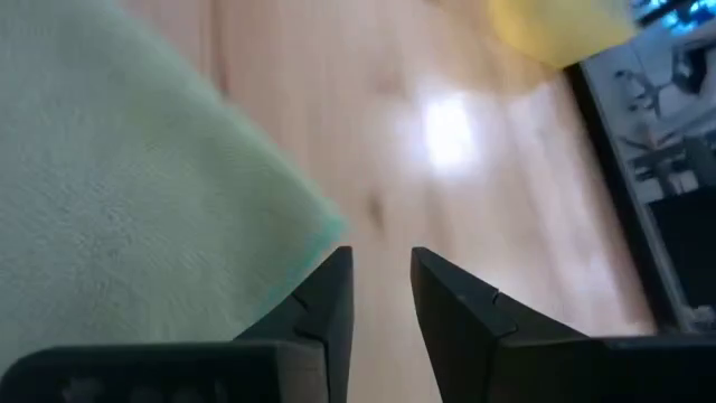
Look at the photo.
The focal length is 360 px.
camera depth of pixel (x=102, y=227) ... 114 mm.
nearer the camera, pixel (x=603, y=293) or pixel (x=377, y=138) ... Pixel (x=377, y=138).
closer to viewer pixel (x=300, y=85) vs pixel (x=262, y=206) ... Pixel (x=262, y=206).
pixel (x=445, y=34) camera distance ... 270 mm.
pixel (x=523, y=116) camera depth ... 297 mm.
